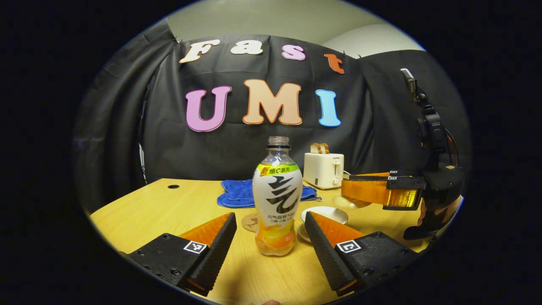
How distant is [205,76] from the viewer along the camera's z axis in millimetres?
601

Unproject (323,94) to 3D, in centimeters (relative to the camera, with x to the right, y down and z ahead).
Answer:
(36.8, -47.9, 80.6)

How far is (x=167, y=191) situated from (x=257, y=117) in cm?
58.5

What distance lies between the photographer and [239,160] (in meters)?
0.685

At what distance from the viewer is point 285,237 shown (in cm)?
14.1

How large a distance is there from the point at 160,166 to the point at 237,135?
1.545ft

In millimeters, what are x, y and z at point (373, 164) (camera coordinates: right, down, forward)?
(802, 90, 834)

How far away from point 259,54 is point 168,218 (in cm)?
106.0

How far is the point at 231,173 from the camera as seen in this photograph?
2.220 feet

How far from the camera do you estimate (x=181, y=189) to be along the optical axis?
41.0 cm

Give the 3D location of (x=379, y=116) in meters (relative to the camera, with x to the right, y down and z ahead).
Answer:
(0.845, -0.336, 0.758)

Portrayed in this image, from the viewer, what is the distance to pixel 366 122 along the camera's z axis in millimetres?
794

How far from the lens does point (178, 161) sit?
0.580 m

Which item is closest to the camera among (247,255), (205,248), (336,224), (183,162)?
(205,248)

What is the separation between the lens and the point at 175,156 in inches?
22.60

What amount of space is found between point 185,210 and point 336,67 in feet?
4.727

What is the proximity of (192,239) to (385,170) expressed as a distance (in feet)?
3.650

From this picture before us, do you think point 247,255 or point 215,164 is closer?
point 247,255

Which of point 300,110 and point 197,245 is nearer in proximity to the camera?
point 197,245

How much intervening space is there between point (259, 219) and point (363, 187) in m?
0.156

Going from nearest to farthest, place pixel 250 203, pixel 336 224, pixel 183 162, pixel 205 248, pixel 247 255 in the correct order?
pixel 205 248 → pixel 336 224 → pixel 247 255 → pixel 250 203 → pixel 183 162

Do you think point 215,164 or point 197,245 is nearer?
point 197,245

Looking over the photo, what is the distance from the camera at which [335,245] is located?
6.6cm
